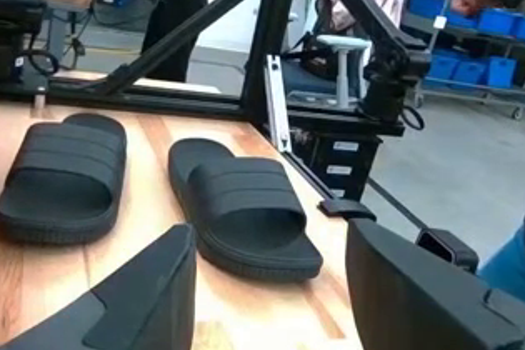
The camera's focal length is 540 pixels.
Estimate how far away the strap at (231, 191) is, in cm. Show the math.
Actual size: about 9.3 cm
Opposite edges: (190, 189), (293, 194)
Size in the image = sqrt((293 - 190)^2 + (194 - 189)^2) = 103 px
Depth = focal length * actual size / size in the image = 540 * 9.3 / 103 = 48.8 cm
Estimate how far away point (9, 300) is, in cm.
36.0
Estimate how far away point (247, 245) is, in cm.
44.6
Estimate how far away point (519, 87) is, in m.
5.641
